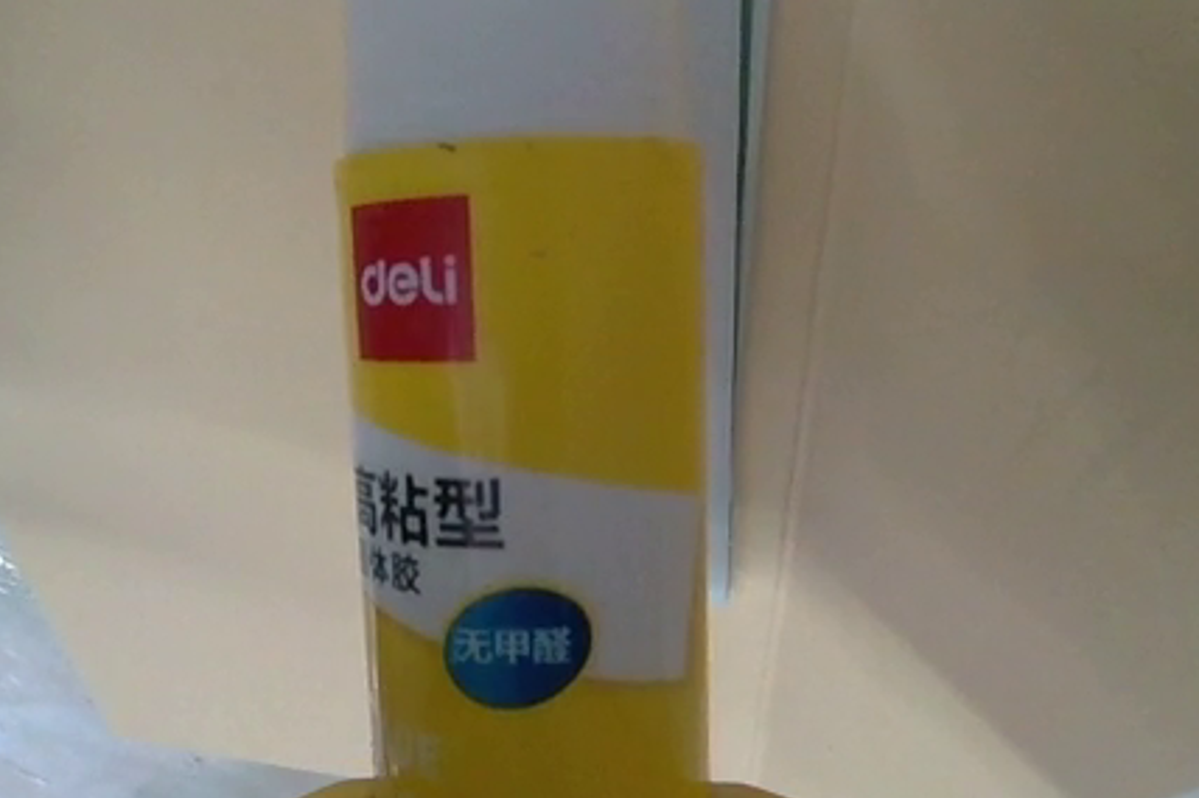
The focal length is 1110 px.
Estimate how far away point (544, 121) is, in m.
0.07
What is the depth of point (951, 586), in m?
0.12
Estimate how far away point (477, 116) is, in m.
0.07
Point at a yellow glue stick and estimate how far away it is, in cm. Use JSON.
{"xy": [519, 177], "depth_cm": 6.7}
